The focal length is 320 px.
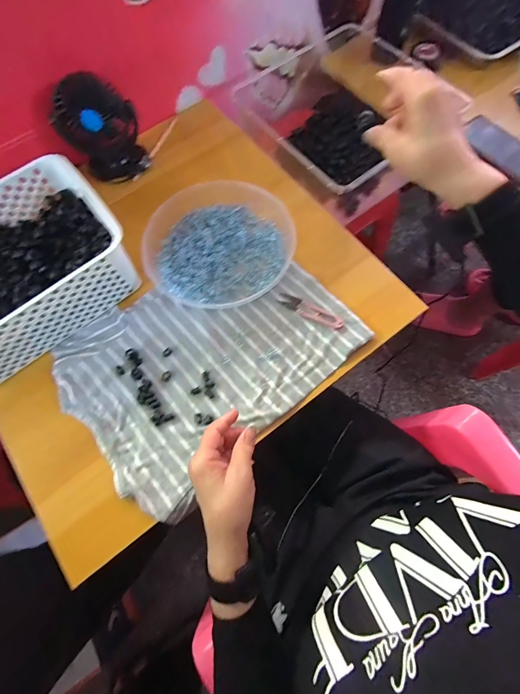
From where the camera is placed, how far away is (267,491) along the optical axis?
1.541ft

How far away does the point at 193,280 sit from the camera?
1.578ft

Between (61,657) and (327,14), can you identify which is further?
(327,14)

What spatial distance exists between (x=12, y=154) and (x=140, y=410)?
0.517 metres

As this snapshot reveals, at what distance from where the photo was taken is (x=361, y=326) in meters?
0.462

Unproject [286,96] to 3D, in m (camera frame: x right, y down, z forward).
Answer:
(0.062, -0.595, 0.756)

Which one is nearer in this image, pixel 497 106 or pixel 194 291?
pixel 194 291

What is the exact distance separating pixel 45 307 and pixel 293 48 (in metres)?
0.765

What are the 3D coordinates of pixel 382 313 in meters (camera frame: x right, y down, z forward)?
(0.204, -0.056, 0.531)

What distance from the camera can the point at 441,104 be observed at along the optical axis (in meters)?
0.298

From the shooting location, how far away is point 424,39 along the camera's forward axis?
0.698 meters

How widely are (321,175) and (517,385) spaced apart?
35.95 inches

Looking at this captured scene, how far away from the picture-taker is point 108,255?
40.5 cm

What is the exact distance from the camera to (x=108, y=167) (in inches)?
22.43

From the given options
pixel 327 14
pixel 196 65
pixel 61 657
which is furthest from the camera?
pixel 327 14

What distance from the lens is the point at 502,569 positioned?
0.724ft

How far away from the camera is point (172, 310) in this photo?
19.01 inches

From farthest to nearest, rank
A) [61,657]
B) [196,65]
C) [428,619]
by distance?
[196,65] > [61,657] > [428,619]

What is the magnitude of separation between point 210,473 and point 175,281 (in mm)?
289

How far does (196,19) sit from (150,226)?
1.228 ft

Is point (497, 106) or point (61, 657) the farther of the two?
point (497, 106)

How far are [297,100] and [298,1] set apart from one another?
0.543 ft

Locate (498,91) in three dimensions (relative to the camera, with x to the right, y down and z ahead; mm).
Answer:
(499, -535, 666)
